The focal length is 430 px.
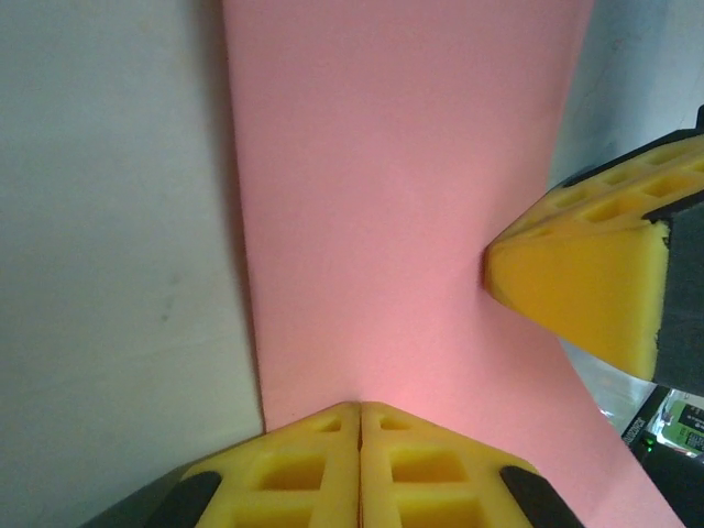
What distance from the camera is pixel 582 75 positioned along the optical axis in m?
0.123

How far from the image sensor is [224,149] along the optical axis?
0.059m

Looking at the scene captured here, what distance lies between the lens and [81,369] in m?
0.054

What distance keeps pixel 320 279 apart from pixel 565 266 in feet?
0.187

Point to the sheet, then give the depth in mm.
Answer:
(407,210), 88 mm

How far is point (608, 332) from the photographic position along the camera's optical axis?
9.5 cm

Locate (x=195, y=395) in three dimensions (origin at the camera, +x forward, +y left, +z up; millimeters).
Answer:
(66, 24, -20)

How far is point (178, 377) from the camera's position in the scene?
6.3cm

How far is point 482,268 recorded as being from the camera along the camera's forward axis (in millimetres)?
115

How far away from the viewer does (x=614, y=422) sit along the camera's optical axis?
30.6 cm

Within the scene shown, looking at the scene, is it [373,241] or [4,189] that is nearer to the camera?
[4,189]

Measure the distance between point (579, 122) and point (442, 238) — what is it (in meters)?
0.068

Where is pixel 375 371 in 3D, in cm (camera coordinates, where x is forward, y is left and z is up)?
(9.6, -0.5, -2.4)

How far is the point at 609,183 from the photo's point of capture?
0.117 metres

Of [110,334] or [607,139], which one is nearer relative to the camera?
[110,334]

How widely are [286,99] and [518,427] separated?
0.143 m

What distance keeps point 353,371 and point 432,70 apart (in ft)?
0.202

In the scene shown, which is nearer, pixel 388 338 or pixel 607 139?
pixel 388 338
